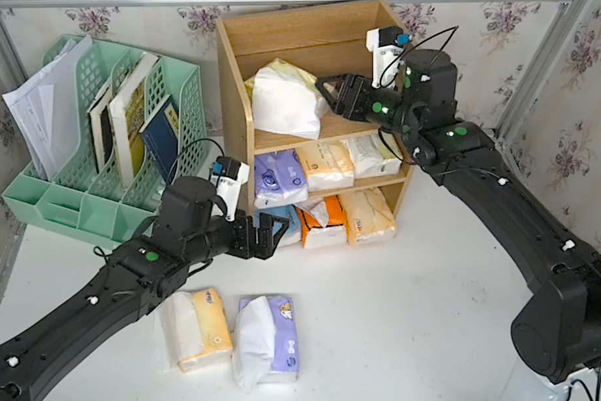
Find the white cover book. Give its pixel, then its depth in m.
(101, 114), 0.974 m
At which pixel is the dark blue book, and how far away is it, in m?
(160, 135), 1.022 m
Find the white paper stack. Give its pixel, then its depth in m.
(47, 108), 0.931 m
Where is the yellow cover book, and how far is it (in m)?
(128, 108), 0.914 m
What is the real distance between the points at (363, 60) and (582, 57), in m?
0.48
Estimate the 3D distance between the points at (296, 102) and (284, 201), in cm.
17.9
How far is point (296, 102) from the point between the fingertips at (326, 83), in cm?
7.1
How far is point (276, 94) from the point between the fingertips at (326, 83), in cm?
9.5
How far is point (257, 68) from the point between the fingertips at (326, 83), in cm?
11.9
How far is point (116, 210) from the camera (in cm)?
97.7
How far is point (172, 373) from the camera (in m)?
0.86
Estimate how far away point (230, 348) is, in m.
0.84
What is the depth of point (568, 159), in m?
1.05
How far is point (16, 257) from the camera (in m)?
1.02
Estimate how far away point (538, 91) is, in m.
1.14
